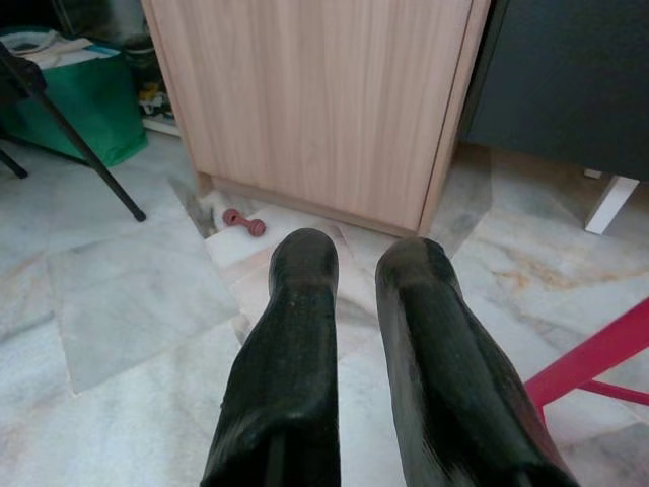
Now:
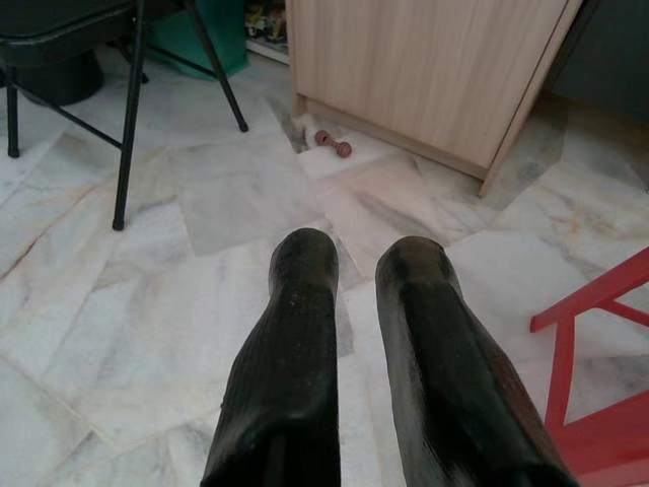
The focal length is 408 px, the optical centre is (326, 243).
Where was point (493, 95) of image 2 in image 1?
[405, 153]
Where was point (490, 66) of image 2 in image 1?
[395, 123]
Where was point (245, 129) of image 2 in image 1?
[142, 218]
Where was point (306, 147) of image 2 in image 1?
[215, 230]
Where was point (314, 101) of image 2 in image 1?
[218, 178]
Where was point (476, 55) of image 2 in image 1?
[378, 113]
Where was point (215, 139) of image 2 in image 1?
[106, 234]
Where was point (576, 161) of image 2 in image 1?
[508, 206]
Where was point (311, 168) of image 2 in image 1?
[222, 254]
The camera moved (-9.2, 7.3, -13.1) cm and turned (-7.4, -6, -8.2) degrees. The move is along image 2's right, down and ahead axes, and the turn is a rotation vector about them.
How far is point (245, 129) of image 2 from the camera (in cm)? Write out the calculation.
In image 1: (142, 218)
Lens distortion: small
Corrected for the turn = (142, 218) rotated by (7.4, 6, 8.2) degrees = (197, 144)
Disparity in x = 197 − 245 = -48 px
Pixels from centre = 197 − 326 = -129 px
Depth = (focal length × move right − pixels from centre × move ahead) / disparity = (408 × (-9.2) − (-129) × (-13.1)) / (-48) = (-3753.6 − 1689.9) / (-48) = -5443.5 / (-48) = 113.4 cm
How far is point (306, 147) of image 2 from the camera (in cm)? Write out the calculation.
In image 1: (215, 230)
Lens distortion: small
Corrected for the turn = (215, 230) rotated by (7.4, 6, 8.2) degrees = (265, 165)
Disparity in x = 265 − 306 = -41 px
Pixels from centre = 265 − 326 = -61 px
Depth = (focal length × move right − pixels from centre × move ahead) / disparity = (408 × (-9.2) − (-61) × (-13.1)) / (-41) = (-3753.6 − 799.1) / (-41) = -4552.7 / (-41) = 111.0 cm
